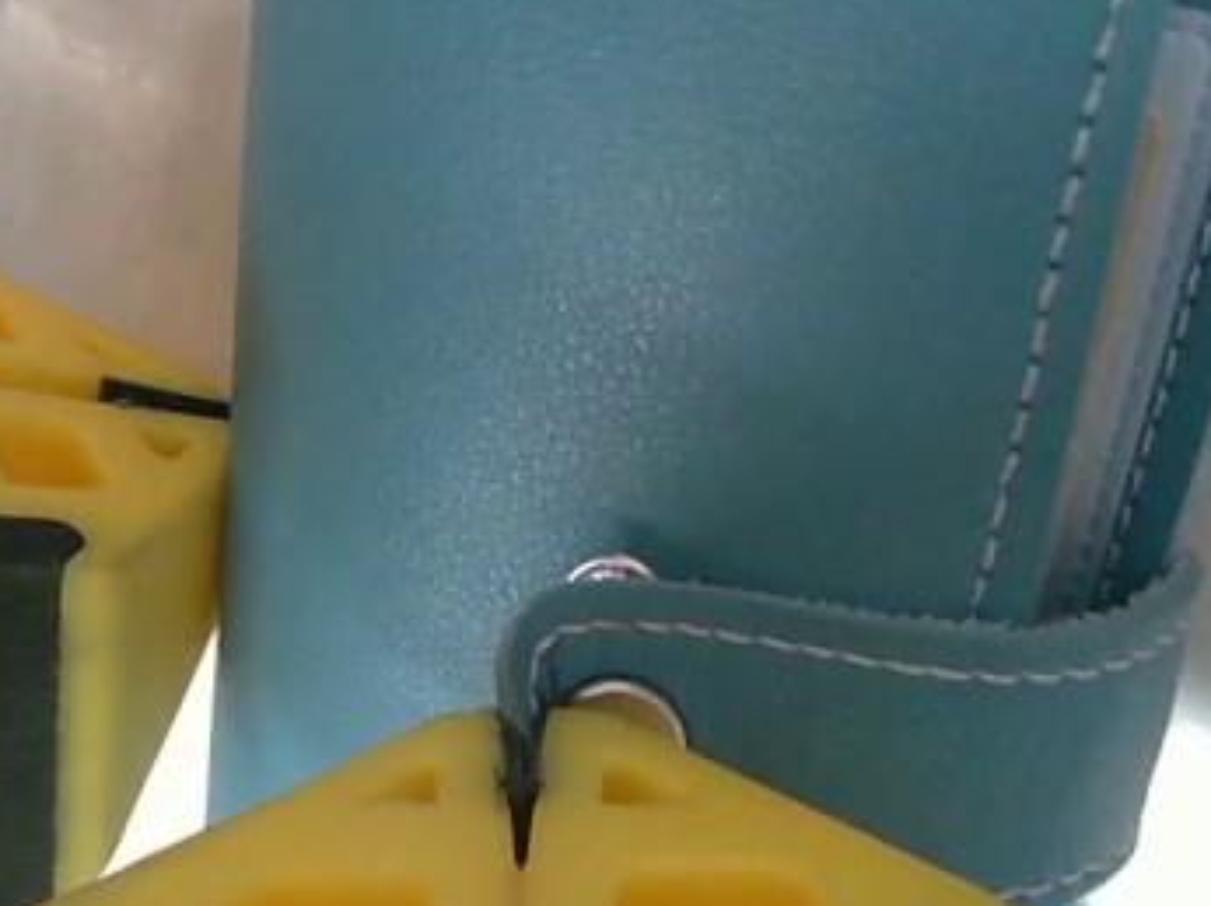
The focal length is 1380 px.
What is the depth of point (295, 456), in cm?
11.0
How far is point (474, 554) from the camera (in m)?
0.101
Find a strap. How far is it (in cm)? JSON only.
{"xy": [988, 746], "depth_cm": 8.7}
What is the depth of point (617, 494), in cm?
9.4
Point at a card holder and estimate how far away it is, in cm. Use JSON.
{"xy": [754, 229], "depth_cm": 8.6}
